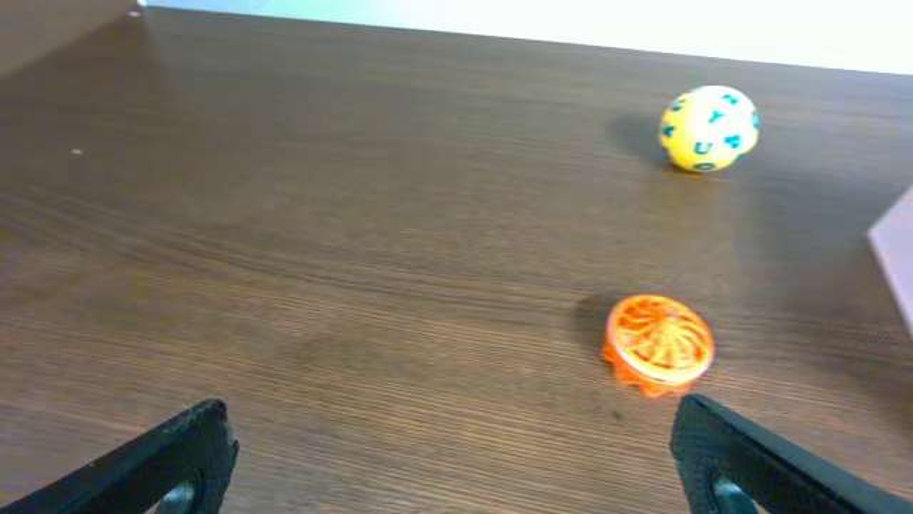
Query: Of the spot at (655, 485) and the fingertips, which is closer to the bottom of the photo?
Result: The spot at (655, 485) is closer to the bottom edge than the fingertips.
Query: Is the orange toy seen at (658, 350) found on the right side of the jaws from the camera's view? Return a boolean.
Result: true
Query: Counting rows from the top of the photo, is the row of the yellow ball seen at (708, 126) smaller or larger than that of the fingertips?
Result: The row number is smaller for the yellow ball seen at (708, 126).
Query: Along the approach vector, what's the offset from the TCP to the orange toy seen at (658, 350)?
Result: Something like 12.0 centimetres.
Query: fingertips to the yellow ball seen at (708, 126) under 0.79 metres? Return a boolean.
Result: true
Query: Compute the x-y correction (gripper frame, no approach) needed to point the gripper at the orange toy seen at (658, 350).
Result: Go 10.2 centimetres to the right and 7.3 centimetres down.
